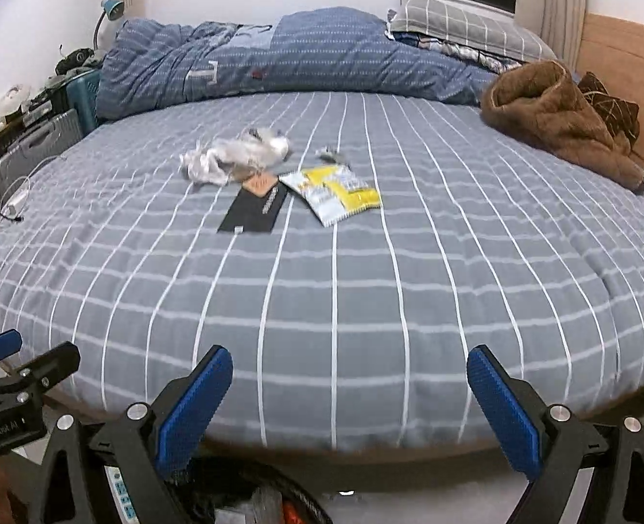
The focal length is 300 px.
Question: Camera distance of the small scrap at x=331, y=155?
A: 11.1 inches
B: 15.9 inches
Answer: B: 15.9 inches

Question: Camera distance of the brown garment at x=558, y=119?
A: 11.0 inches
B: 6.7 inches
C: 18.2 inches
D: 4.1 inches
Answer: C: 18.2 inches

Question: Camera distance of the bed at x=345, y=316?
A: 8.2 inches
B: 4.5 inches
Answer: A: 8.2 inches

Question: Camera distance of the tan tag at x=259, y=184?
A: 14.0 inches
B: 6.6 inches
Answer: A: 14.0 inches

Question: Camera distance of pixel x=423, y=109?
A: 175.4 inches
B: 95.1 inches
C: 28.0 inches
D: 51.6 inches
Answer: C: 28.0 inches

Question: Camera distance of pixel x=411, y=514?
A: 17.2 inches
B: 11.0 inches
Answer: A: 17.2 inches

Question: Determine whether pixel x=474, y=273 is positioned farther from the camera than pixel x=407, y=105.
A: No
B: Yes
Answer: A: No

